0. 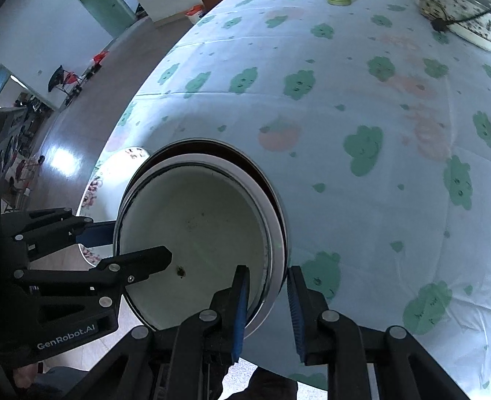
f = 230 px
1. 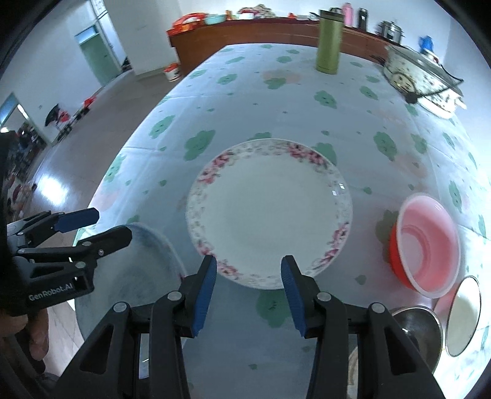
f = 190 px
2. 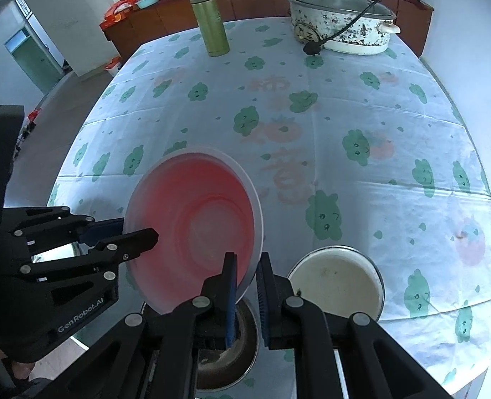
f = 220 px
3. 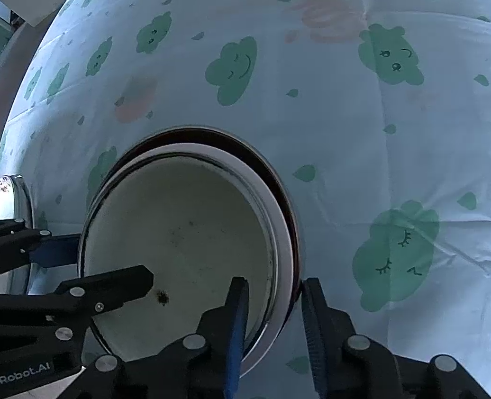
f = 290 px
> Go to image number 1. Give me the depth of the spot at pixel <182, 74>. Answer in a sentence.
The spot at pixel <182, 74> lies at roughly 2220 mm from the camera.
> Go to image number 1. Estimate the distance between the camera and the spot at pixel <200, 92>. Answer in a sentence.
Along the camera's viewing axis, the spot at pixel <200, 92> is 366 mm out.
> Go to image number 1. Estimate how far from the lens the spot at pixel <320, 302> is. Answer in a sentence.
The camera is separated from the spot at pixel <320, 302> by 71 mm.
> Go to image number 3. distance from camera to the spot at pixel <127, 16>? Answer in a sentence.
The estimated depth of the spot at pixel <127, 16> from the camera is 324 mm.
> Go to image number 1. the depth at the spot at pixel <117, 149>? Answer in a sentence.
The spot at pixel <117, 149> sits 1663 mm from the camera.
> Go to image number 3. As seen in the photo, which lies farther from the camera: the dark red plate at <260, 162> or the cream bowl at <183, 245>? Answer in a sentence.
Of the pair the dark red plate at <260, 162> and the cream bowl at <183, 245>, the one farther out is the cream bowl.
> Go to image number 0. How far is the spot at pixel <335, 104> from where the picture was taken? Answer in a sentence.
The spot at pixel <335, 104> appears at a camera distance of 259 mm.
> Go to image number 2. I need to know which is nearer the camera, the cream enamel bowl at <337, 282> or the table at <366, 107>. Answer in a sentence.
Of the cream enamel bowl at <337, 282> and the table at <366, 107>, the camera is closer to the cream enamel bowl.
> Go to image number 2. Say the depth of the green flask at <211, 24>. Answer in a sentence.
The estimated depth of the green flask at <211, 24> from the camera is 395 mm.
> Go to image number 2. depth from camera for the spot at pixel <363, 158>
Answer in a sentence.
The estimated depth of the spot at pixel <363, 158> from the camera is 288 mm.
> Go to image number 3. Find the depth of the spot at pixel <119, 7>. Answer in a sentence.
The spot at pixel <119, 7> appears at a camera distance of 346 mm.
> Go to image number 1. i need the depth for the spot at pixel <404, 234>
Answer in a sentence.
The depth of the spot at pixel <404, 234> is 179 mm.
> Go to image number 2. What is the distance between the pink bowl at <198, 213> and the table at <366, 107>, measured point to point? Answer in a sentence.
A straight line from the pink bowl at <198, 213> to the table at <366, 107> would be 346 mm long.
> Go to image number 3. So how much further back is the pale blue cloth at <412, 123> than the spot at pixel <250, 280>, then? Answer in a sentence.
The pale blue cloth at <412, 123> is more remote from the camera than the spot at pixel <250, 280> by 32 mm.
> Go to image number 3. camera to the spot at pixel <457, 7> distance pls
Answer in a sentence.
The distance from the camera to the spot at pixel <457, 7> comes out to 171 mm.
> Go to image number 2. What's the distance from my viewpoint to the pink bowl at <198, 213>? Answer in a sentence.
Relative to the camera, the pink bowl at <198, 213> sits at a depth of 183 mm.
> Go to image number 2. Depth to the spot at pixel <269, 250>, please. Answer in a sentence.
The photo places the spot at pixel <269, 250> at a depth of 261 mm.
